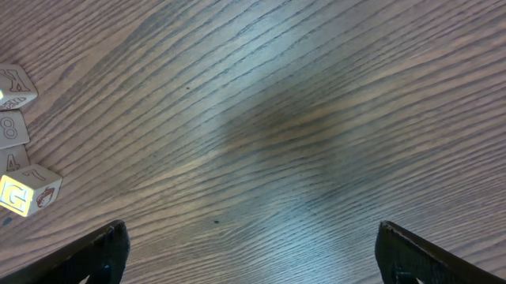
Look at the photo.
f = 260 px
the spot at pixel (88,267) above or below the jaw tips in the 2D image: below
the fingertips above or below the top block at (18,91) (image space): below
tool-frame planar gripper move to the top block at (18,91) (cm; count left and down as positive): [+19.1, -2.2]
